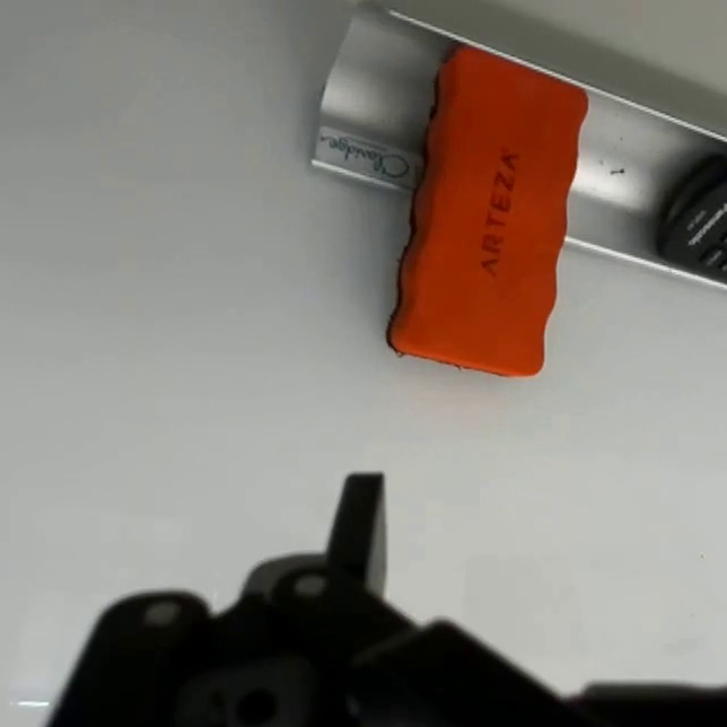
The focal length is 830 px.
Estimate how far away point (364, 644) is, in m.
0.100
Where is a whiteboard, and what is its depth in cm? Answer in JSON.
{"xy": [59, 396], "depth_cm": 28.4}
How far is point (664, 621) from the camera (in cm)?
37.3
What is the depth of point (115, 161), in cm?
29.9
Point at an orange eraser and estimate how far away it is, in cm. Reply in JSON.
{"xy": [490, 213], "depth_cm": 29.2}
